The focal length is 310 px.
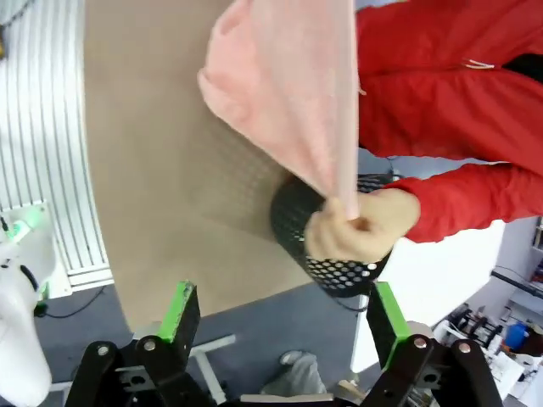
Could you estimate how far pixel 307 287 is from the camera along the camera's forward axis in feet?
6.52

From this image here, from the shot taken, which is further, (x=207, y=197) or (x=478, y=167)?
(x=207, y=197)

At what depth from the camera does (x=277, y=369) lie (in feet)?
6.80

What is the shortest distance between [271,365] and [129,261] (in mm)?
1812

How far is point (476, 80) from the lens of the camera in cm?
42.7

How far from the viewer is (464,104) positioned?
0.47 metres

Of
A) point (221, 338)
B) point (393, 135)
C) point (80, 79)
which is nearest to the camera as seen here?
point (80, 79)

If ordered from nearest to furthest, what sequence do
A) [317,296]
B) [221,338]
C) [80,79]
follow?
1. [80,79]
2. [221,338]
3. [317,296]

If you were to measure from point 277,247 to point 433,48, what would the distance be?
1.817 feet

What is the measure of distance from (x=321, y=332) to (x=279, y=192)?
1.83 meters

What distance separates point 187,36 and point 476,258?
61.12 inches

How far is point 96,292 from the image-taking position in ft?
4.55

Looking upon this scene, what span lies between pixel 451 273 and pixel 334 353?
1.46 meters

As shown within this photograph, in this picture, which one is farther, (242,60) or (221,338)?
(221,338)

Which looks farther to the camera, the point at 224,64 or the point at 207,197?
the point at 207,197

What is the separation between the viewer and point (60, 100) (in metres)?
0.53

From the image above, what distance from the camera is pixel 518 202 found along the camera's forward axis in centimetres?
42.2

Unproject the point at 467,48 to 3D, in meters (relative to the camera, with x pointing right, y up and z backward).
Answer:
(0.352, 0.291, -0.418)

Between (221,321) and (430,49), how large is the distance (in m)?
1.73

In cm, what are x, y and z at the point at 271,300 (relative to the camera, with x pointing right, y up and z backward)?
(-1.1, -57.4, -187.8)

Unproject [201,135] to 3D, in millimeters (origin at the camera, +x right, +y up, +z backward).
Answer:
(-138, 144, -571)

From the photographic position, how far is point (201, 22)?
0.51 m

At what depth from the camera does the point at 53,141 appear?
54.8cm
